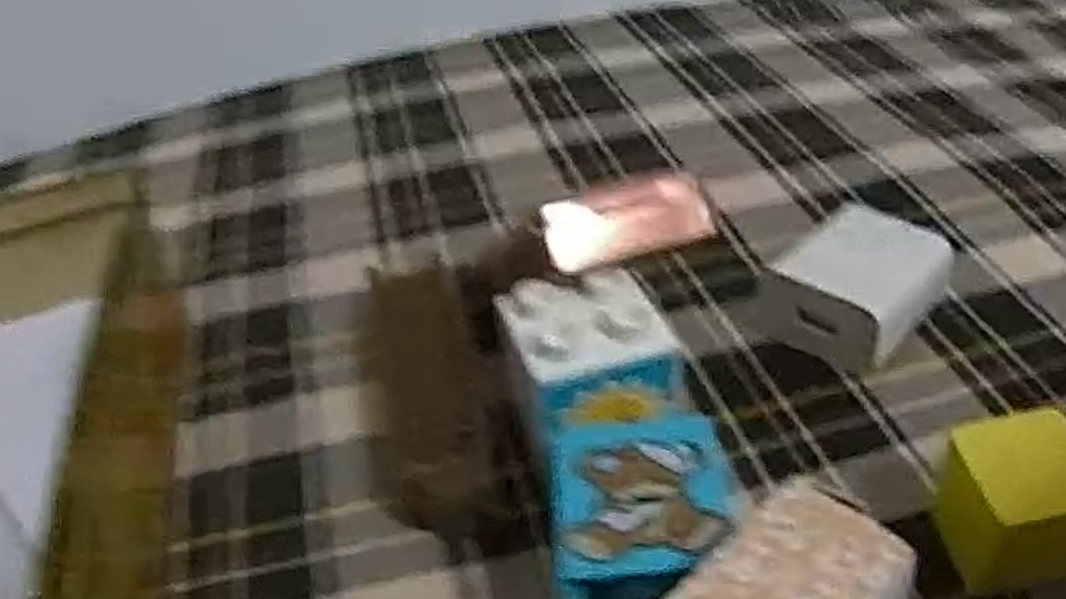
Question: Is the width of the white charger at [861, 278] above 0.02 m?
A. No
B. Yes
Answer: B

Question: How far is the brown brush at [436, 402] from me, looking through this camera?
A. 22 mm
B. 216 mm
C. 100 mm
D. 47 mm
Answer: B

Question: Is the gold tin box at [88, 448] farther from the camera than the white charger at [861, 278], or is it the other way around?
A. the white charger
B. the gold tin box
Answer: A

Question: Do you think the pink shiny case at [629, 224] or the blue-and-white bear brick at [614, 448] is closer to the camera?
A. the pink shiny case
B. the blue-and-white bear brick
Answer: B

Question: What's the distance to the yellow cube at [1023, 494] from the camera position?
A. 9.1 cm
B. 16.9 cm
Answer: B

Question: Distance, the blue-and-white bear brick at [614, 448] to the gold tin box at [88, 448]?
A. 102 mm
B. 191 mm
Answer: A

